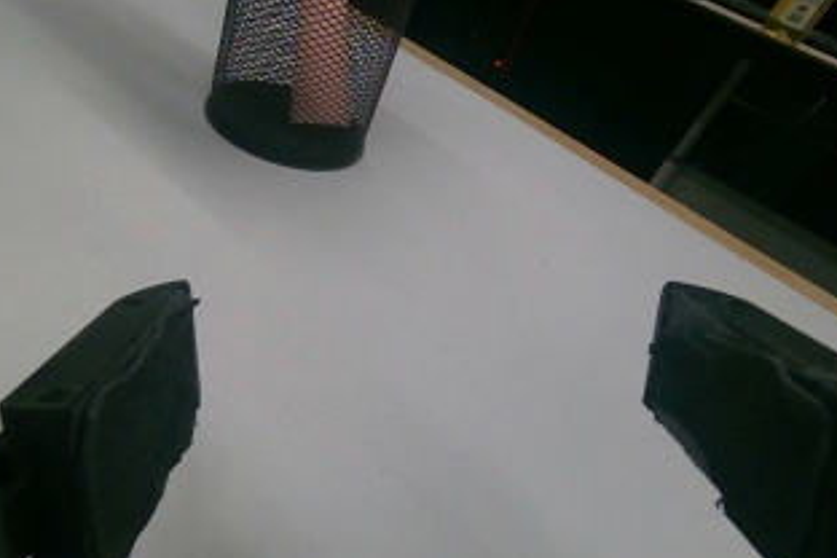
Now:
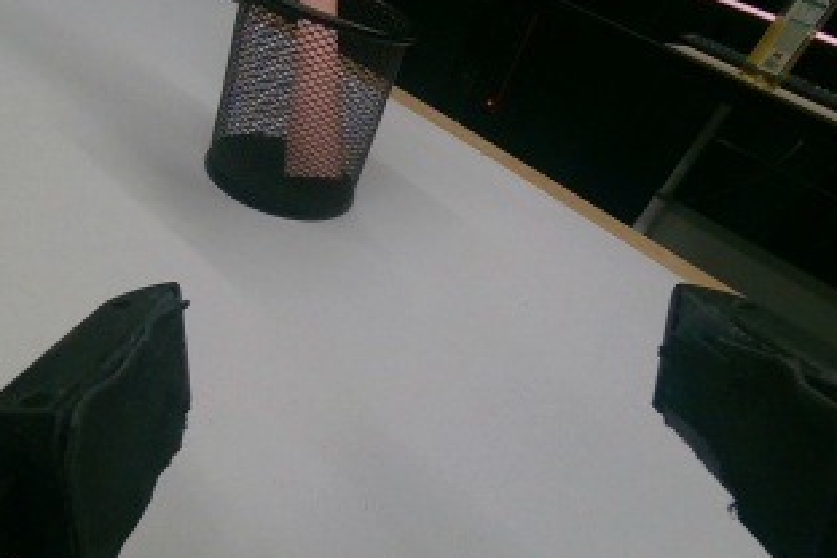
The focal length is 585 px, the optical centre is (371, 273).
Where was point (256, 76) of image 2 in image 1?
[259, 11]
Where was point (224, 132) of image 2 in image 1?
[224, 77]
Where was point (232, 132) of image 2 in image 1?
[233, 78]
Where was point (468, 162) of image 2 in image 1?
[482, 114]
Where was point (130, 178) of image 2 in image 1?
[124, 124]
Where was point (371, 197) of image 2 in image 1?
[382, 147]
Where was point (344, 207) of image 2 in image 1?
[354, 157]
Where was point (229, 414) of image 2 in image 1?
[233, 375]
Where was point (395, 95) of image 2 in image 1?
[405, 45]
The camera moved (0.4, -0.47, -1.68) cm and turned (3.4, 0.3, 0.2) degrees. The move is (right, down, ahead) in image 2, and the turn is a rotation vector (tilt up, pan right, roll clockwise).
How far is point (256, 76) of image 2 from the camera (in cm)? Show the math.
Match in image 1: (259, 11)
Lens distortion: small
With the camera's turn undone = (259, 11) rotated by (-3.4, -0.3, -0.2) degrees = (258, 52)
Shift in y = 52 − 76 = -24 px
Pixels from centre = 52 − 273 = -221 px
Depth = (focal length × move down − pixels from centre × move ahead) / shift = (585 × (-0.47) − (-221) × (-1.68)) / (-24) = (-274.95 − 371.28) / (-24) = -646.23 / (-24) = 26.9 cm
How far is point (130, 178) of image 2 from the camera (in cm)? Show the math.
Match in image 1: (124, 124)
Lens distortion: small
With the camera's turn undone = (124, 124) rotated by (-3.4, -0.3, -0.2) degrees = (123, 161)
Shift in y = 161 − 178 = -17 px
Pixels from centre = 161 − 273 = -112 px
Depth = (focal length × move down − pixels from centre × move ahead) / shift = (585 × (-0.47) − (-112) × (-1.68)) / (-17) = (-274.95 − 188.16) / (-17) = -463.11 / (-17) = 27.2 cm
